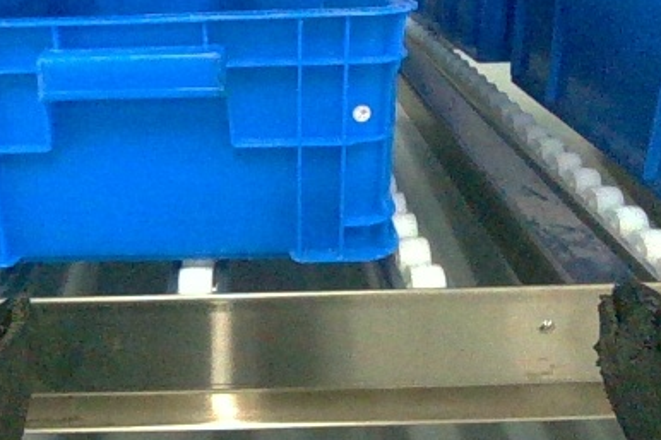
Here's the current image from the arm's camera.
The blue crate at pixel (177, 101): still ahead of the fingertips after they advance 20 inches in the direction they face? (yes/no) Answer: No.
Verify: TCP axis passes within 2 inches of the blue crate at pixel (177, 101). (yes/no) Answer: No.
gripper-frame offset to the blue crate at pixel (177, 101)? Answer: 2.1 inches to the left; 3.9 inches down; 11.2 inches forward.
